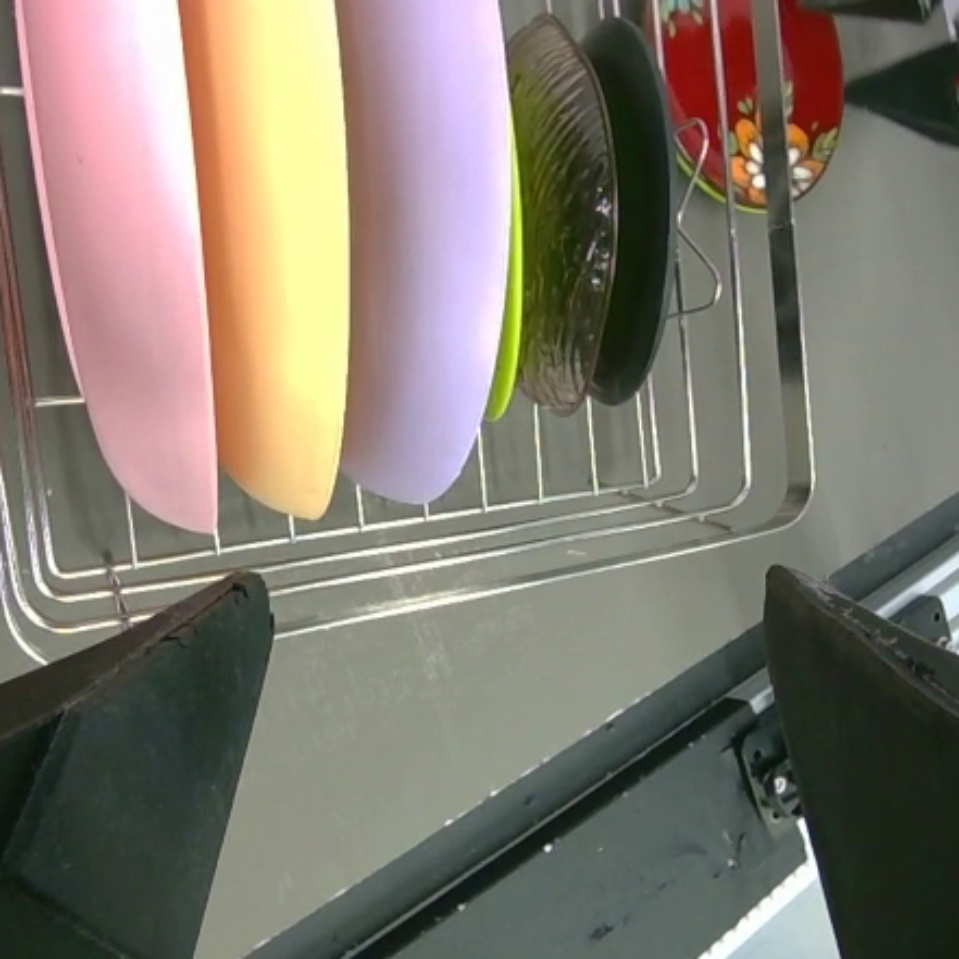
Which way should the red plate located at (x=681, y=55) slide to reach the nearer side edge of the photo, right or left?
right
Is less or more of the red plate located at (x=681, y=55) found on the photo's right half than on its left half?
more
